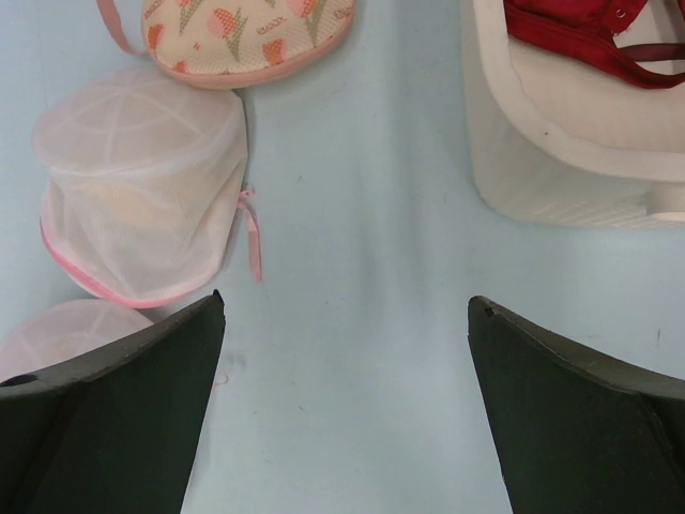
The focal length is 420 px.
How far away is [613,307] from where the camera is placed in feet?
0.964

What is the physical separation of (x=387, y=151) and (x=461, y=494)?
26.8 centimetres

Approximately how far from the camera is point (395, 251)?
12.95 inches

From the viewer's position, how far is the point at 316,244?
1.125 ft

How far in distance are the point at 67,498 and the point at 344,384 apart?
0.270m

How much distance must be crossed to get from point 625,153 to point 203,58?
29.7 centimetres

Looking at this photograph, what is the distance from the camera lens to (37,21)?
42.0 centimetres

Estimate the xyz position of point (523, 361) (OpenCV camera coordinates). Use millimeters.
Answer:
(43, 25, 102)

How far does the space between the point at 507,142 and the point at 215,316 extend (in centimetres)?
13.5

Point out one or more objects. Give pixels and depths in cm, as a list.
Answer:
- bra (579,33): 28.7 cm
- bin wall (556,161): 13.1 cm

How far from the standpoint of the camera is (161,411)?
0.100 metres

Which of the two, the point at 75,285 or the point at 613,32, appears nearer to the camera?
the point at 613,32

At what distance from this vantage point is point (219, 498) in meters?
0.349

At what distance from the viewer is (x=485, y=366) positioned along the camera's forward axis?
13.1 cm

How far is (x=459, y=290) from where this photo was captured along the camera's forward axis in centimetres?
31.7

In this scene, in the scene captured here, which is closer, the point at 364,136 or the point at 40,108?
the point at 364,136

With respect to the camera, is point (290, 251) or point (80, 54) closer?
point (290, 251)

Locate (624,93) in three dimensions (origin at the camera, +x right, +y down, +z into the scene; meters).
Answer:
(0.198, -0.119, 0.295)
